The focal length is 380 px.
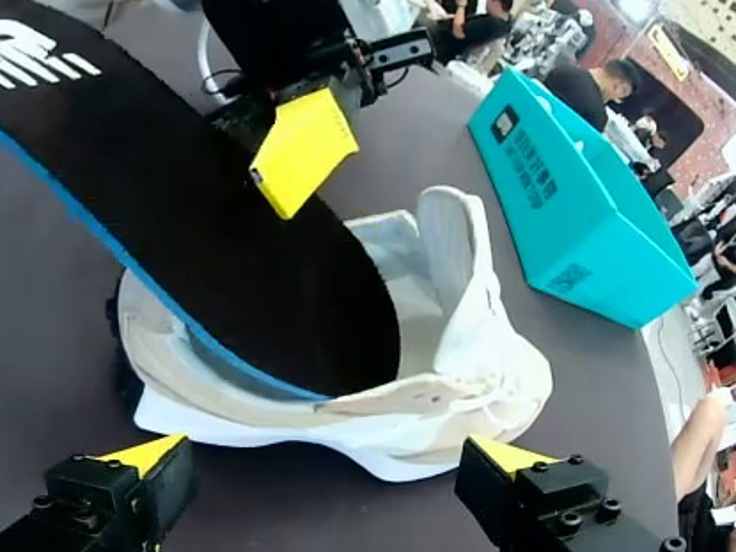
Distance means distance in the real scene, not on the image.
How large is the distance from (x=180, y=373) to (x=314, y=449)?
0.372 ft

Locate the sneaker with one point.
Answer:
(446, 338)

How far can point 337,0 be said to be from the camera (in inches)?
5.84

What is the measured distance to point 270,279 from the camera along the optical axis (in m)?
0.112

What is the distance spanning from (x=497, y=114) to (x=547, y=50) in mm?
4409

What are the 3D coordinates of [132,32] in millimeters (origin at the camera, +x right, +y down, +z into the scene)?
(-353, -397, 409)

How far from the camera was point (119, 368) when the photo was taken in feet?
0.594

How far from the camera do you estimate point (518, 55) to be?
392.2 centimetres

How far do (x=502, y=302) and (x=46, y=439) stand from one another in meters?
0.398

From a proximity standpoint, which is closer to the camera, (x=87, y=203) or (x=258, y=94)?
(x=87, y=203)

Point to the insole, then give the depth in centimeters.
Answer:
(181,208), 8.5 centimeters

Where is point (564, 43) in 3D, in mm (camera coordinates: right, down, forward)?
(2402, -2782, 3363)

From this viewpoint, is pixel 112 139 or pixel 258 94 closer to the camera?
pixel 112 139

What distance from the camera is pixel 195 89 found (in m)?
0.366

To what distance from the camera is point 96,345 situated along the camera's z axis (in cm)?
18.0

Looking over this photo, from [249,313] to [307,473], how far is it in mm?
145

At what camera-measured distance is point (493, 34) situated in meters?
2.381

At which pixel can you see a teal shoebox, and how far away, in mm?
(570, 208), 371 mm

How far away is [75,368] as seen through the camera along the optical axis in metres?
0.166

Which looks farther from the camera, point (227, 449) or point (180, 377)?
point (227, 449)
